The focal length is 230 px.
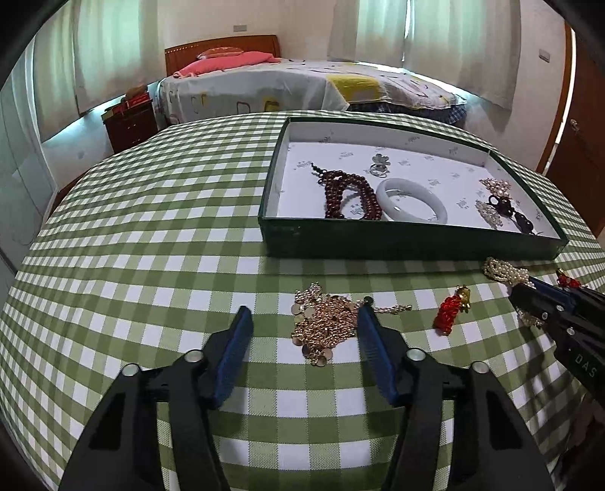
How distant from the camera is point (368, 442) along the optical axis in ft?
0.26

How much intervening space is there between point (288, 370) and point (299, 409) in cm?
2.2

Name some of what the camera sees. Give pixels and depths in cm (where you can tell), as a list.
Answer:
- nightstand [129,121]: 124.1 cm
- dark red bead string [346,193]
- gold charm [464,294]: 12.8 cm
- tray [408,242]: 13.9 cm
- white bangle [412,199]
- ring [377,170]

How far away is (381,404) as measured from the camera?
93 mm

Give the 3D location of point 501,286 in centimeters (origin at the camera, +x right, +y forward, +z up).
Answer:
(16.0, 13.7, -2.7)

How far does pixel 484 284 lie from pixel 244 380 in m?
0.18

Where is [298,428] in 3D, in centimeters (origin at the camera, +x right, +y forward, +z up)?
(-0.4, 8.6, -8.3)

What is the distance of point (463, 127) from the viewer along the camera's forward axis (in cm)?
125.8

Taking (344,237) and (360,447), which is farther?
(344,237)

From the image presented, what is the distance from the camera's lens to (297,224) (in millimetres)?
129

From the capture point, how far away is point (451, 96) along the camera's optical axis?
1023 millimetres

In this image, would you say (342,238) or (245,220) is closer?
(342,238)

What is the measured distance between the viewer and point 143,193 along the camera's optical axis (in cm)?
21.3

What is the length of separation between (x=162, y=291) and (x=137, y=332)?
0.113 ft

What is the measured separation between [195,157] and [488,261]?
348 millimetres

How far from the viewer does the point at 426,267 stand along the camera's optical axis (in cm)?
15.1

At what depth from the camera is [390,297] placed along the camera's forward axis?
0.14m

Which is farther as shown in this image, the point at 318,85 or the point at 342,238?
the point at 318,85
